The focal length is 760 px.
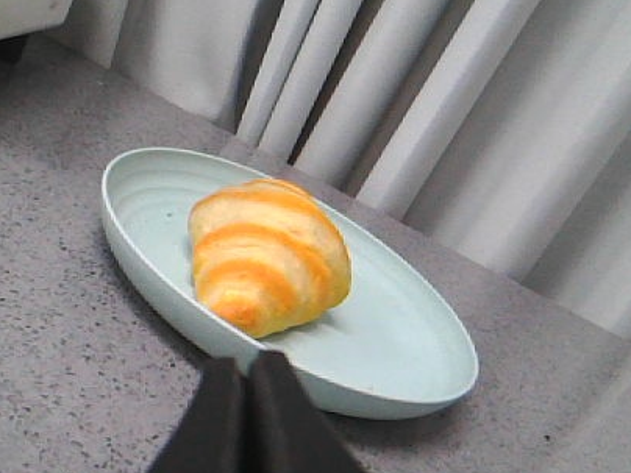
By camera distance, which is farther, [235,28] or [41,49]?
[235,28]

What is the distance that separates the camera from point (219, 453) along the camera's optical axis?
0.278 feet

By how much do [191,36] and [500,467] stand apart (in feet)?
1.360

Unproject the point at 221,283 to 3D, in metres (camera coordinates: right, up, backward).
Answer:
(-0.041, -0.020, -0.326)

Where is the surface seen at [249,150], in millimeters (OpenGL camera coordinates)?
(-53, 68, -603)

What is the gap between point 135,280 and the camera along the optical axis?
310 mm

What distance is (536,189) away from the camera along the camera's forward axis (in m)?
0.641

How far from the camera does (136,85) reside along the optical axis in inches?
23.55

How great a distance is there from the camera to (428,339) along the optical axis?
422 millimetres

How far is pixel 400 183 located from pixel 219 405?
21.87 inches

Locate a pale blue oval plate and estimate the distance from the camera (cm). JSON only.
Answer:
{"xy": [403, 345], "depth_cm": 41.4}

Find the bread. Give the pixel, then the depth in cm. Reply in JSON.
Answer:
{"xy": [269, 256], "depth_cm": 33.9}

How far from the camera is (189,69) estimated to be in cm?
62.7

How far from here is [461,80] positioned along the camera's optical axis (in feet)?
1.982

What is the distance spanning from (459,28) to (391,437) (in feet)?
1.204

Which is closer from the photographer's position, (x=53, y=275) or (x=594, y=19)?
(x=53, y=275)

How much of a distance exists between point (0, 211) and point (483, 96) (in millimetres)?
416

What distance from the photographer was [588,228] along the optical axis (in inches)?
25.88

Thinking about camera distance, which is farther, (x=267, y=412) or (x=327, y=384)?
(x=327, y=384)
